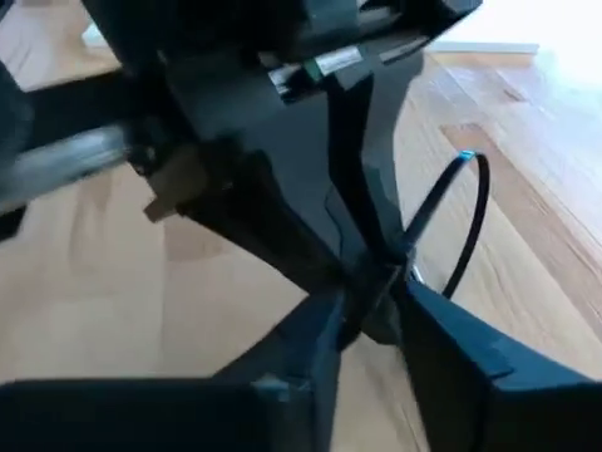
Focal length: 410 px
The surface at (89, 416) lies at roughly 3.6 centimetres from the camera.
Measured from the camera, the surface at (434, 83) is 31.5 centimetres away.
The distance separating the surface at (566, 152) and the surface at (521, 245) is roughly 10.2 centimetres.
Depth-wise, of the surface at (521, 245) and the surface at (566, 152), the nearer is the surface at (521, 245).
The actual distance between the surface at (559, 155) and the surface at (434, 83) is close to 11.2 centimetres.
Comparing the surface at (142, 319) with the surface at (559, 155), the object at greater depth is the surface at (559, 155).
